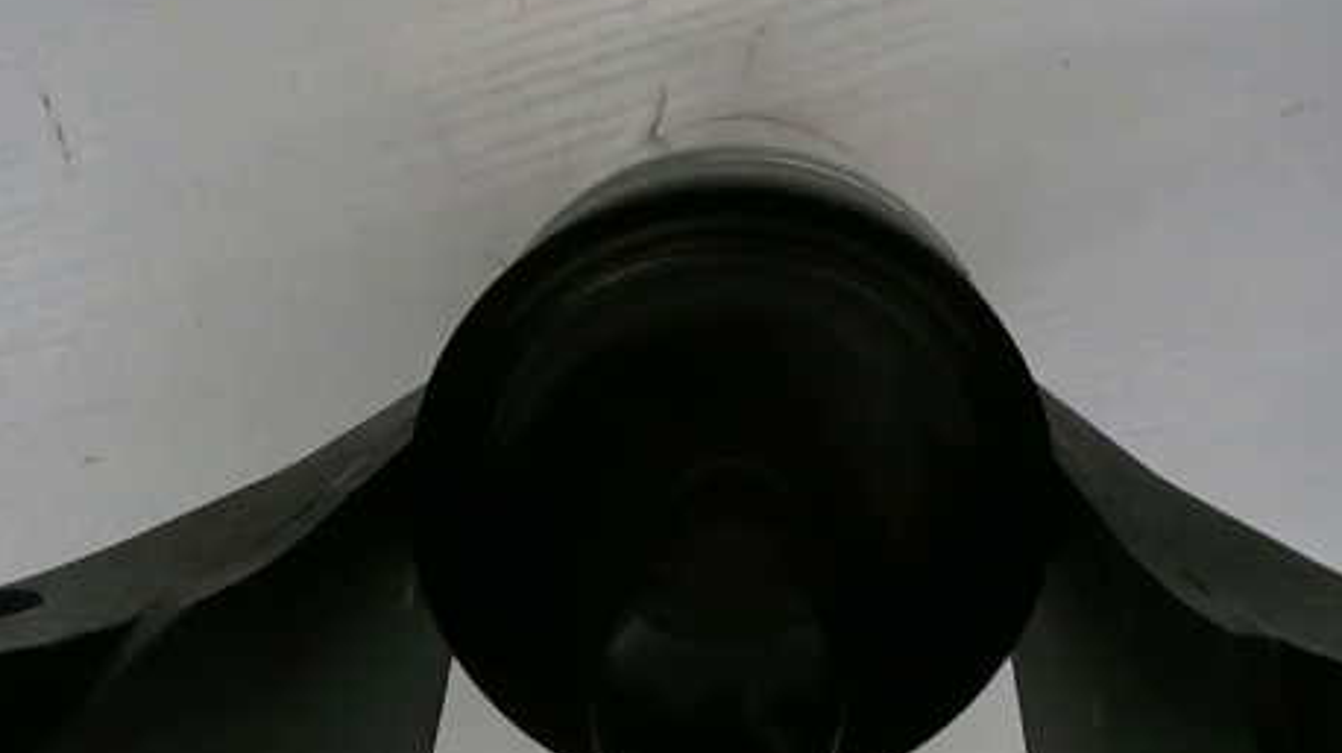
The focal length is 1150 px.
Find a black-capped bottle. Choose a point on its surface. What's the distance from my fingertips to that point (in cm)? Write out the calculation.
Where the fingertips would meet: at (740, 403), depth ~ 14.9 cm
Black-capped bottle: at (731, 522), depth ~ 8.4 cm
Ahead = object depth - fingertip depth = 8.4 - 14.9 = -6.5 cm
Right of the fingertips ~ 0.2 cm
Down from the fingertips ~ 0.2 cm
Total distance = sqrt(ahead**2 + right**2 + down**2) = sqrt((-6.5)**2 + 0.2**2 + 0.2**2) = 6.5 cm
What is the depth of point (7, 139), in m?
0.203
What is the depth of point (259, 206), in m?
0.207
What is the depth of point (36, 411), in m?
0.211
